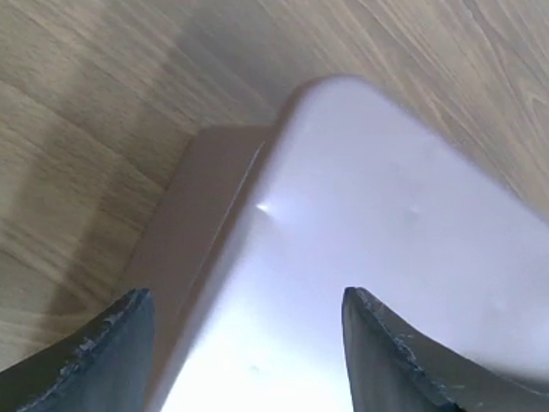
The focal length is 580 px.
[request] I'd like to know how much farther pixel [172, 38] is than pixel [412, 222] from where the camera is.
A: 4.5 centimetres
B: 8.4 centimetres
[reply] A
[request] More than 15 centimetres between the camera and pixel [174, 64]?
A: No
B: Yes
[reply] B
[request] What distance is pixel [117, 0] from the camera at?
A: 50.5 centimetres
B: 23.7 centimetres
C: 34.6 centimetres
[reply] B
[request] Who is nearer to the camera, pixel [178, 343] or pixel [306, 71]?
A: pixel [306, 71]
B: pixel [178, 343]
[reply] B
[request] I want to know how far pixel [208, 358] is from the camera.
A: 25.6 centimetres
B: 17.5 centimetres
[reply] B
